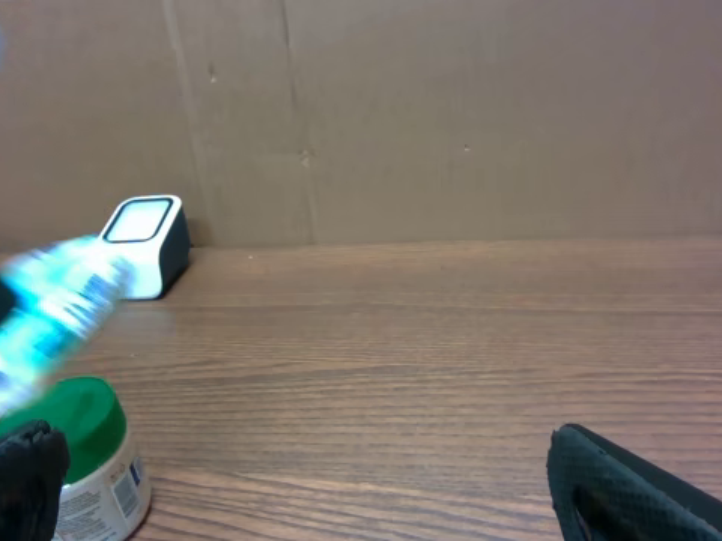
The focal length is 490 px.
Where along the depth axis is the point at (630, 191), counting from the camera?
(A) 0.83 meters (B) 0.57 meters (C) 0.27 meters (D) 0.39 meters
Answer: B
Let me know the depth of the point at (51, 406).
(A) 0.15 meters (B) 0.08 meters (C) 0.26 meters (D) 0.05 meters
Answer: C
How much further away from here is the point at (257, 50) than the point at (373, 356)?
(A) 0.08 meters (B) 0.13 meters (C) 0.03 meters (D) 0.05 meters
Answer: B
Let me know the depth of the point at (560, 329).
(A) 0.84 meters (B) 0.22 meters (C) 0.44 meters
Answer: C
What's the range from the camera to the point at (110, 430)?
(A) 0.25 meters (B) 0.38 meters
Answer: A
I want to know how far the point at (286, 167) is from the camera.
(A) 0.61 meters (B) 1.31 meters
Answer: A
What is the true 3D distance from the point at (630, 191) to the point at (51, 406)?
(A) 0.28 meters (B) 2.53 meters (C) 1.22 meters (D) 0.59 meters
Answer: D
